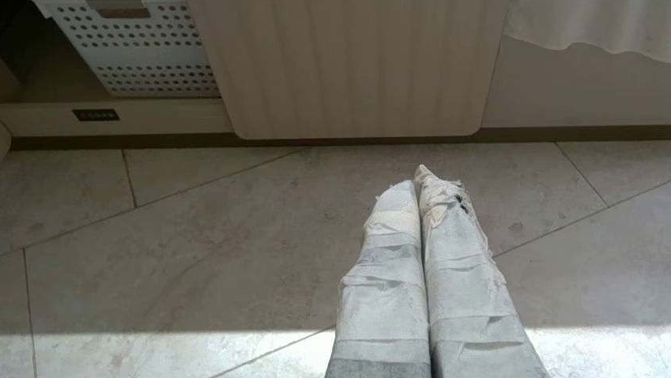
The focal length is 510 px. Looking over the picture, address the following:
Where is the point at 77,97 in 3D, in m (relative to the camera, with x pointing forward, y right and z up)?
(0.943, -0.450, 0.158)

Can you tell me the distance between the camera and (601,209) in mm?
825

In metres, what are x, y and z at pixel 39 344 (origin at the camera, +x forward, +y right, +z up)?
(0.786, -0.441, -0.234)

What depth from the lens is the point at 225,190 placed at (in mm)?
919

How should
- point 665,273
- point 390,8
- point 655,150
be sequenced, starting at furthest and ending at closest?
1. point 655,150
2. point 665,273
3. point 390,8

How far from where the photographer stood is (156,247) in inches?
34.02

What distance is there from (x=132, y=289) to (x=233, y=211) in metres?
0.201

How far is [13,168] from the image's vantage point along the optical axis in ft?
3.216

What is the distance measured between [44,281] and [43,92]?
0.342 metres

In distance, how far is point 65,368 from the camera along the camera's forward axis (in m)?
0.761

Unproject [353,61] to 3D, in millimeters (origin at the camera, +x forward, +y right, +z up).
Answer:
(760, 29, 185)

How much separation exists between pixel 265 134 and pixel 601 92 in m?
0.563

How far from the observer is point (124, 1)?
30.92 inches

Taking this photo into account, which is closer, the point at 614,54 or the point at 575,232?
the point at 614,54

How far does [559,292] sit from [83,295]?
2.440 ft

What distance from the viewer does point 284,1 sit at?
68.3cm

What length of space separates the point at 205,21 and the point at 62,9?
248mm

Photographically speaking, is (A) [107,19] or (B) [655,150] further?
(B) [655,150]

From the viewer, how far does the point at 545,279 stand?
763mm

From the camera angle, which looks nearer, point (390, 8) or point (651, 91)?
point (390, 8)

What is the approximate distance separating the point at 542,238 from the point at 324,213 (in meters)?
0.364

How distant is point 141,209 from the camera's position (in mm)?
911

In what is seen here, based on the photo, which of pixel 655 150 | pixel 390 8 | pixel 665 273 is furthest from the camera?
pixel 655 150
